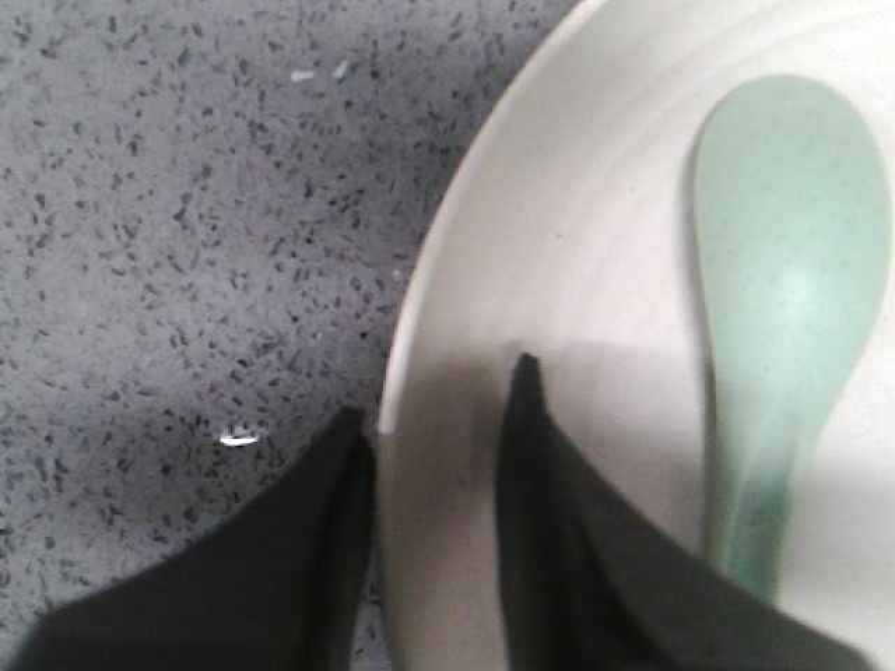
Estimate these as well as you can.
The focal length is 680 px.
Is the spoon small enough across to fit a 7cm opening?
Yes.

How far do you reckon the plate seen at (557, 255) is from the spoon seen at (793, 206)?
Roughly 4.5cm.

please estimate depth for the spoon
Roughly 13.1cm.

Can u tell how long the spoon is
Roughly 8.3cm.

